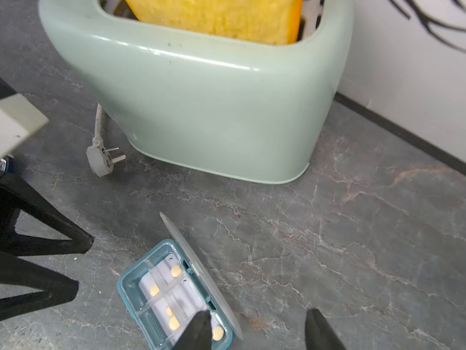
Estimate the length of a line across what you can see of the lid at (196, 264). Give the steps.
True span ≈ 14.3 cm
Edges: (164, 214), (243, 337)
Span in the image = sqrt((243 - 164)^2 + (337 - 214)^2) = 146 px
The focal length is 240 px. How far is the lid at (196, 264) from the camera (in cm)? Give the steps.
Distance from the camera = focal length * true span / span in the image = 240 * 14.3 / 146 = 23.5 cm
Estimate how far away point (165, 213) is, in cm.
27.7
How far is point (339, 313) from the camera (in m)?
0.239
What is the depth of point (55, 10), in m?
0.160
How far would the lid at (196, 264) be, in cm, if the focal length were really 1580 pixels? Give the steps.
Distance from the camera = focal length * true span / span in the image = 1580 * 14.3 / 146 = 154.8 cm
